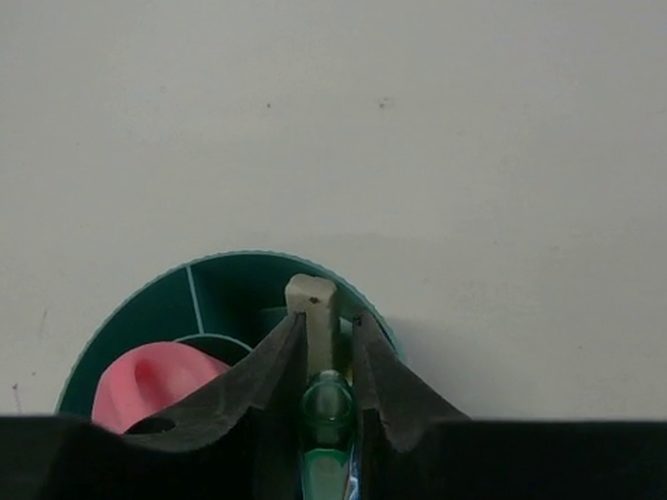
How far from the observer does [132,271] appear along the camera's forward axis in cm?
35.9

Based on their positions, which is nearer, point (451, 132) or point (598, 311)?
point (598, 311)

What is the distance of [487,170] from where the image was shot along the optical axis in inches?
13.21

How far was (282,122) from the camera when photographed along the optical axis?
384 mm

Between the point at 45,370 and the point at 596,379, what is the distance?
12.54 inches

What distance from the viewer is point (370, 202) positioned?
34.3 cm

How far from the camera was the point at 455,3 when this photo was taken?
1.306 feet

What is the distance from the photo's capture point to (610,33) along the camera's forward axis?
1.178ft

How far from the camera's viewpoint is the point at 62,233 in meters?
0.385

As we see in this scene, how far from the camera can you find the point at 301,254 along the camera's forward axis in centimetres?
33.8

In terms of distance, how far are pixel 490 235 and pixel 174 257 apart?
0.197m

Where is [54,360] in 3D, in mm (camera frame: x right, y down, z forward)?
(-173, 68, 344)

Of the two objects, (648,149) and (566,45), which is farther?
(566,45)

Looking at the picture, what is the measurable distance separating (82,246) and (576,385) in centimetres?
31.9

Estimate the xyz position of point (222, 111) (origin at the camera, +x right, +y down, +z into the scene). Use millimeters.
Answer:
(-80, -100, 401)

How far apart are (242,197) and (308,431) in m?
0.259

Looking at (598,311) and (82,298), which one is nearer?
(598,311)

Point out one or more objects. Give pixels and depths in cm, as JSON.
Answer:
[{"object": "beige eraser", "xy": [311, 302], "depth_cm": 22.6}, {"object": "teal organiser", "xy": [218, 281], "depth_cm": 25.0}]
